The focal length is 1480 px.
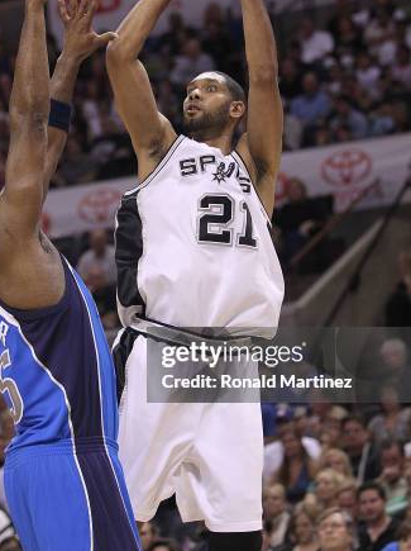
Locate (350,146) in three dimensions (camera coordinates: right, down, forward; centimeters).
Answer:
(145, -129, 1478)

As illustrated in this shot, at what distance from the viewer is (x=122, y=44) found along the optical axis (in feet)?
20.3

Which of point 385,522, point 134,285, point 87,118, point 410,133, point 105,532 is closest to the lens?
point 105,532

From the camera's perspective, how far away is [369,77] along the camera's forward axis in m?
16.2

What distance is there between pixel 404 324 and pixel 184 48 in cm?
590

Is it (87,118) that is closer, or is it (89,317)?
(89,317)

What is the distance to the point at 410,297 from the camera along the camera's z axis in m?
13.7

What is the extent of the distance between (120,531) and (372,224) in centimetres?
995

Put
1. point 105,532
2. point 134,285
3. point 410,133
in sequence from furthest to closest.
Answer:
point 410,133 → point 134,285 → point 105,532

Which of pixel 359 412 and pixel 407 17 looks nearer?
pixel 359 412

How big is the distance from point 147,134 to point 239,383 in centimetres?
113

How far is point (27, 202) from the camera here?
5.23 meters

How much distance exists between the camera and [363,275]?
48.8 feet

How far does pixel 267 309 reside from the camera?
609 centimetres

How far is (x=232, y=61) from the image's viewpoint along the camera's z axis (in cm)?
1756

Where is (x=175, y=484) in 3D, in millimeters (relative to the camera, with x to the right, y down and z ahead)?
(-125, 859, 6129)

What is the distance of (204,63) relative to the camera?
17.7 metres

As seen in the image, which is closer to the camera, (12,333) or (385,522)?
(12,333)

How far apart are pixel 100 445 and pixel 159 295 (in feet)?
2.90

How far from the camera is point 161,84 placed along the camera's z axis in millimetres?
17003

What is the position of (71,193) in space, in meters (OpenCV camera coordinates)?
(-1.42, -0.87, 15.63)

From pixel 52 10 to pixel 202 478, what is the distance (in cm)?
1417

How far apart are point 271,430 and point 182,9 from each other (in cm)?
893
